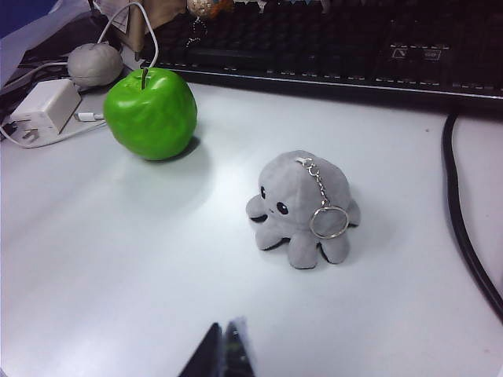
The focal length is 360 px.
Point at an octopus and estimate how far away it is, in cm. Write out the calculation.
Position in the image: (288, 199)
Edges: (259, 190), (345, 230)
Size in the image = sqrt((345 - 259)**2 + (230 - 190)**2) = 95 px
Actual size ~ 6.3 cm
Depth = focal length * actual size / size in the image = 360 * 6.3 / 95 = 23.9 cm
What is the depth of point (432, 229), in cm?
25.0
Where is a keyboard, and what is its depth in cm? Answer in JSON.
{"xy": [434, 53], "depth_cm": 33.1}
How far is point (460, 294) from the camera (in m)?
0.22
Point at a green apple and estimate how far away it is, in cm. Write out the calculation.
Position in the image: (149, 107)
Edges: (131, 73), (174, 155)
Size in the image = sqrt((174 - 131)**2 + (155 - 73)**2) = 93 px
Actual size ~ 8.2 cm
Depth = focal length * actual size / size in the image = 360 * 8.2 / 93 = 31.7 cm
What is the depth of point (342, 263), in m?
0.24
